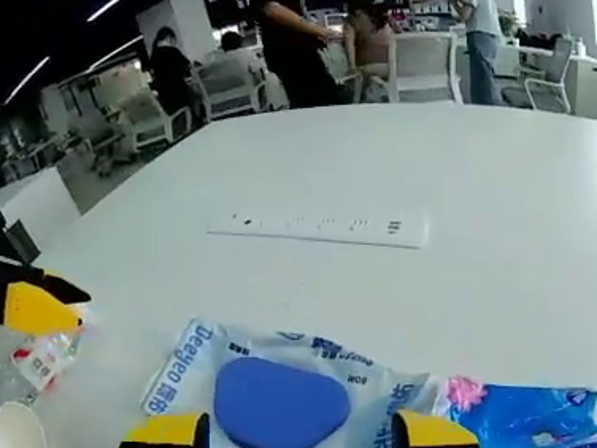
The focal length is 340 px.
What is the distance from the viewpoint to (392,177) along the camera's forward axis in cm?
48.6

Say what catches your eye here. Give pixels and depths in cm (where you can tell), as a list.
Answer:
- white round table [561, 261]: 27.4 cm
- blue tissue pack [537, 428]: 14.6 cm
- paper cup [18, 439]
- white power strip [318, 226]: 41.6 cm
- clear bottle [45, 359]

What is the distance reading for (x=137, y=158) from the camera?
3.866 metres

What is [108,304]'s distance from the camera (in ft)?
1.243

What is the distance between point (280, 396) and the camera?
22.1 cm

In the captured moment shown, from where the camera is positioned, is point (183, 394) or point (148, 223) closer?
point (183, 394)

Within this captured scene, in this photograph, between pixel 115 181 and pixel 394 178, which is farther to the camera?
pixel 115 181

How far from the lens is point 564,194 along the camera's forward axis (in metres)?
0.366

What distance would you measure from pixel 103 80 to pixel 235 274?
5621 mm

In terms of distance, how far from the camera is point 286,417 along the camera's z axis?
0.205 meters

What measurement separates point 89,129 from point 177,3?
8.077 feet

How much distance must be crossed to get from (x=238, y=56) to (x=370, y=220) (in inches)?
107.30

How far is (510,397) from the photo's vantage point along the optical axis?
6.95 inches

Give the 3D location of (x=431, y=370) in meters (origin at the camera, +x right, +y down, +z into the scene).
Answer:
(0.102, 0.109, 0.222)

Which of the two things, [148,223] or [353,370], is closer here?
[353,370]

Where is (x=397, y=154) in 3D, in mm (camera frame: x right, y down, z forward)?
(169, -122, 551)

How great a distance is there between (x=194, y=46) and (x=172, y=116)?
2794mm

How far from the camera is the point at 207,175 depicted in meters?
0.665
